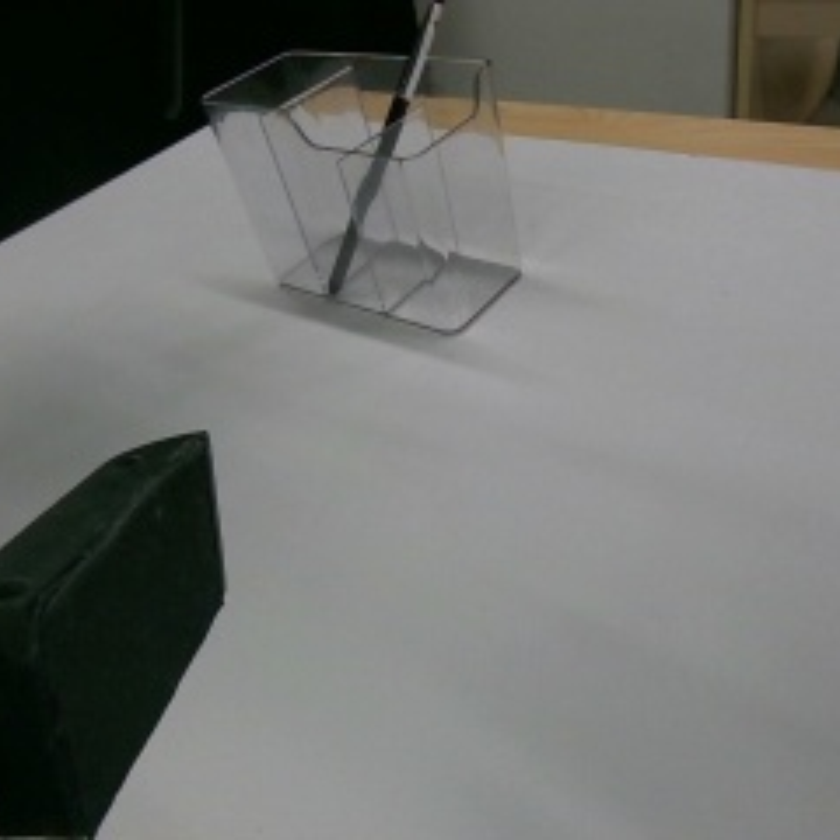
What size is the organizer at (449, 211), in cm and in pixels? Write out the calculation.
True size ≈ 12.2 cm
Edge pixels: (342, 52), (382, 311)
Size in pixels = √((382 − 342)² + (311 − 52)²) = 262 px
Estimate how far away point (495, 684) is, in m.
0.22
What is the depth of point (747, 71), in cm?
138.7
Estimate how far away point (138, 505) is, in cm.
7.5
